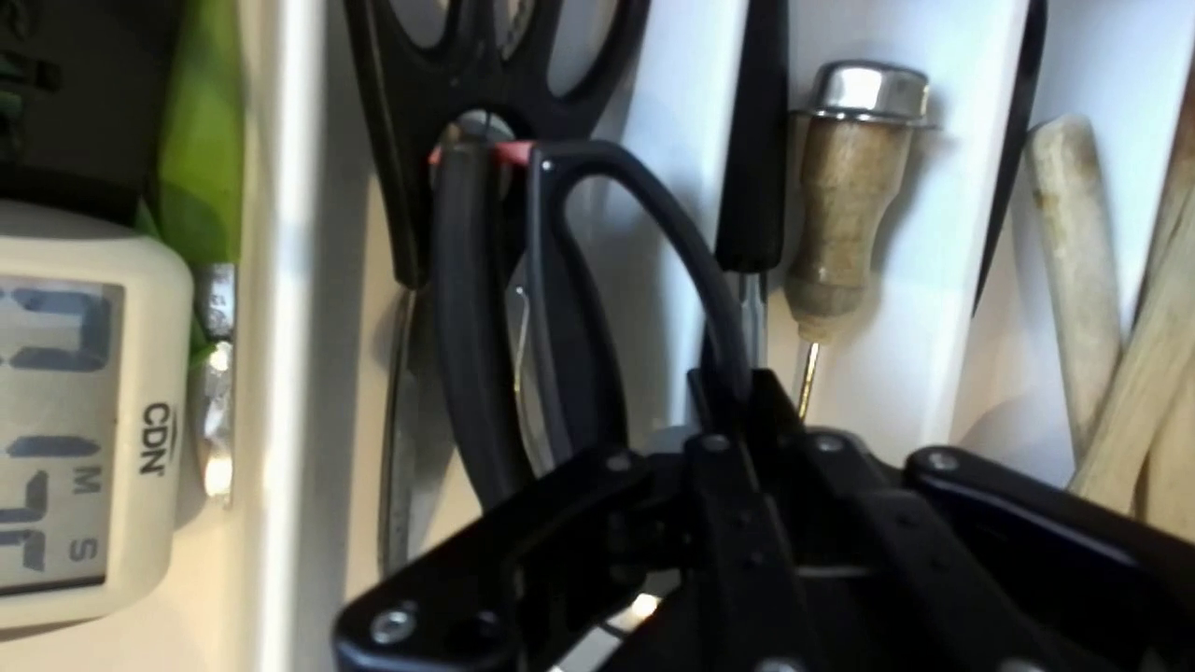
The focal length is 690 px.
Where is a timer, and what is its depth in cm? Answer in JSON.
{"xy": [93, 281], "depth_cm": 12.8}
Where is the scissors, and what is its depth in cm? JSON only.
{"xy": [450, 77], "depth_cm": 15.1}
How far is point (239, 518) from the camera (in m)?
0.168
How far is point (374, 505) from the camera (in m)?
0.185
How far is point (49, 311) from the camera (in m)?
0.125
